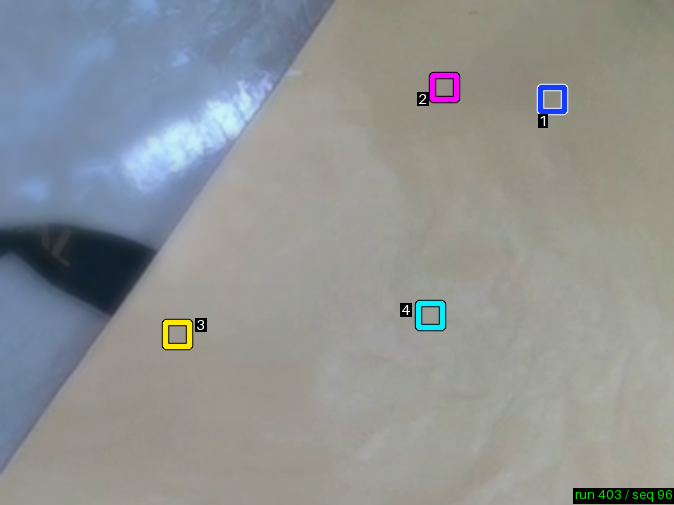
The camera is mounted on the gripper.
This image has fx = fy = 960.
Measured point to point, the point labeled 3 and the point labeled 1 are 5 inches apart.
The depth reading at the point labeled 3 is 10 inches.
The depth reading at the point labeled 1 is 12 inches.
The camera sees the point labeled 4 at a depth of 11 inches.
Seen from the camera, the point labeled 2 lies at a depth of 11 inches.
